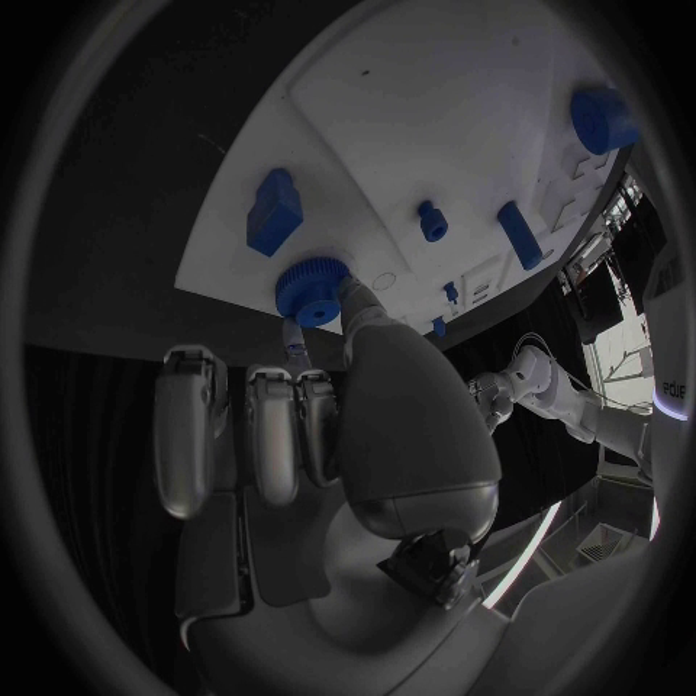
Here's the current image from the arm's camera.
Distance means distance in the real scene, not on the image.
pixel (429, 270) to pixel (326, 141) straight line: 4.8 in
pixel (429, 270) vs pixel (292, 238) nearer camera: Pixel (292, 238)
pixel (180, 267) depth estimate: 3.5 in
